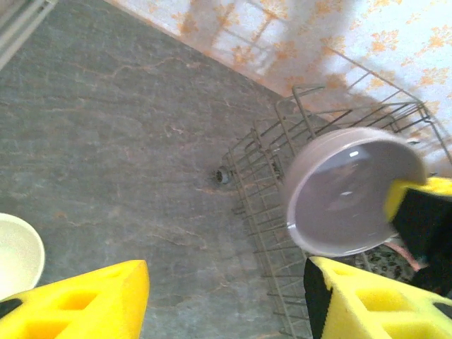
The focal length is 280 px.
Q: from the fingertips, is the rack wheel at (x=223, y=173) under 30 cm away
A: No
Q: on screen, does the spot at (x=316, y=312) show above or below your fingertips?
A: Below
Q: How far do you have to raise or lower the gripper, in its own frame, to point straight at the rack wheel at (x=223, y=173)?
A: 14.9 cm down
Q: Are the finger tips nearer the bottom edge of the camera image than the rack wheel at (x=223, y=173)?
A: Yes
